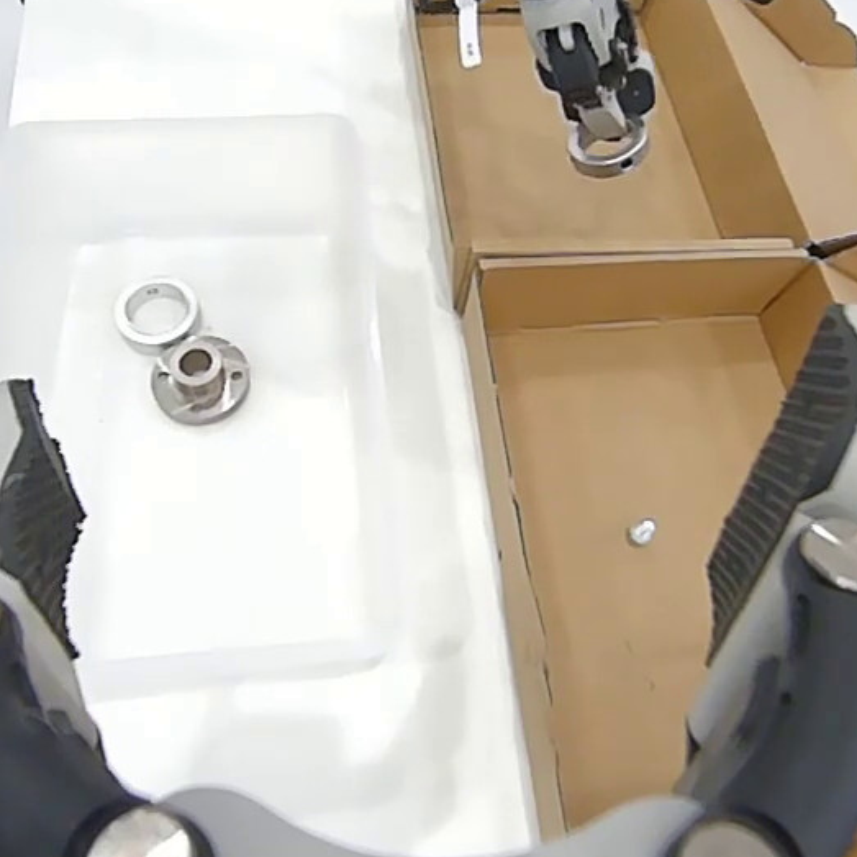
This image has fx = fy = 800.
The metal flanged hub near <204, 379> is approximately 5cm in width.
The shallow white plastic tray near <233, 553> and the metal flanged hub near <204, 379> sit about 10cm from each other.
